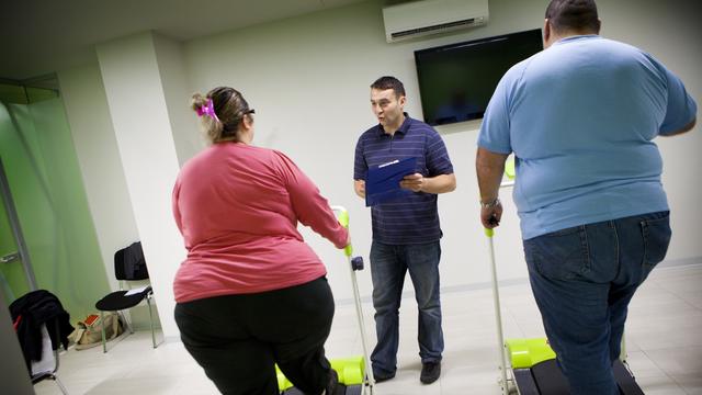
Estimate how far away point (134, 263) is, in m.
3.766
